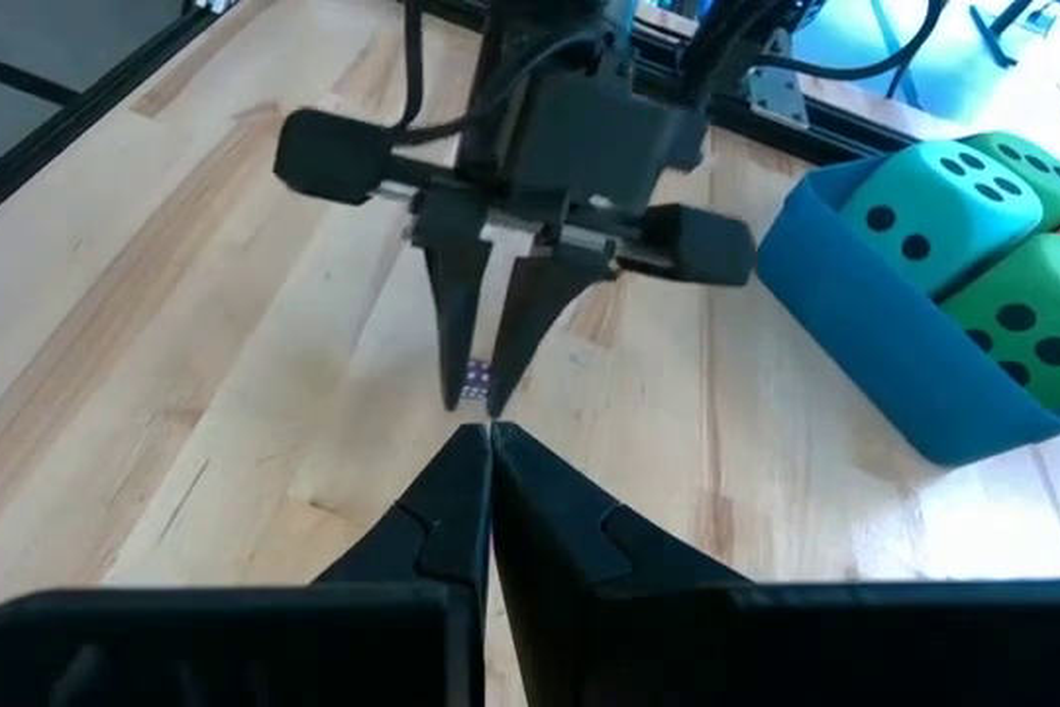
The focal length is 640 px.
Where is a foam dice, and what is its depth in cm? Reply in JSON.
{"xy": [943, 209], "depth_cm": 38.4}
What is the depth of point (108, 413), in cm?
26.1
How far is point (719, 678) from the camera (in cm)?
4.0
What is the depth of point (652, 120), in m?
0.196
